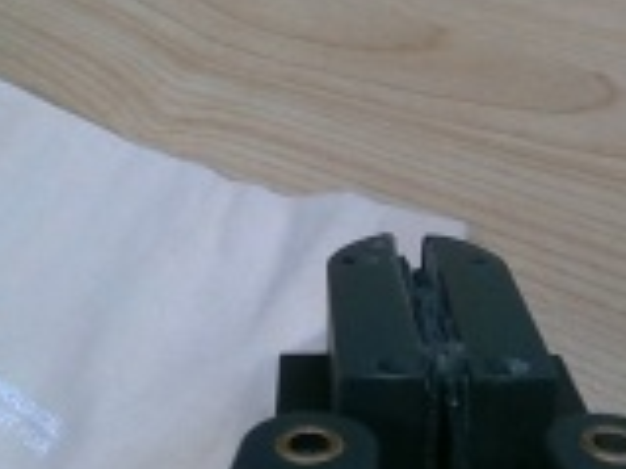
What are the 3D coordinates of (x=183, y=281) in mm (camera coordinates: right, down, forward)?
(-26, 10, 175)

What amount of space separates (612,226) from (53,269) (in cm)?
11.5

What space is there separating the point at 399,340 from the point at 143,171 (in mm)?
121

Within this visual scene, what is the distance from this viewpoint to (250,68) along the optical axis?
0.205m

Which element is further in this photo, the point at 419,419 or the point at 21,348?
the point at 21,348

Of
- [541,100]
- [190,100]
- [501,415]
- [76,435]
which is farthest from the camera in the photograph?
[190,100]

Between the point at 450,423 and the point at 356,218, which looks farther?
the point at 356,218

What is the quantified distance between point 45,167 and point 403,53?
86mm

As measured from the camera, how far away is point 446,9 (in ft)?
0.663

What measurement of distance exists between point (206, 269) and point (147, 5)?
0.087m

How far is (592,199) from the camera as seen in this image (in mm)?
165

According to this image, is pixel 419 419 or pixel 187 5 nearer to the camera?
pixel 419 419

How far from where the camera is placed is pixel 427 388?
0.079 metres

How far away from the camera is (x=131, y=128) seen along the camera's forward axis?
0.666 feet

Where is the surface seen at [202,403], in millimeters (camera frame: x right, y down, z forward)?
(-20, 32, 159)

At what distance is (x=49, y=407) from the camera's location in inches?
6.52

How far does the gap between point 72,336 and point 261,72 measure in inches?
2.96

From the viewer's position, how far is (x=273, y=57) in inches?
8.10

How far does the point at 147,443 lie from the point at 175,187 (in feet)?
0.192

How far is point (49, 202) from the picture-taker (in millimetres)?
194

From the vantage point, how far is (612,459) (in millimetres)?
69

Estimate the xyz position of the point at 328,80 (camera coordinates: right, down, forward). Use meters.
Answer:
(0.004, -0.035, 0.198)

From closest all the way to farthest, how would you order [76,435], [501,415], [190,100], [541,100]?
[501,415]
[76,435]
[541,100]
[190,100]
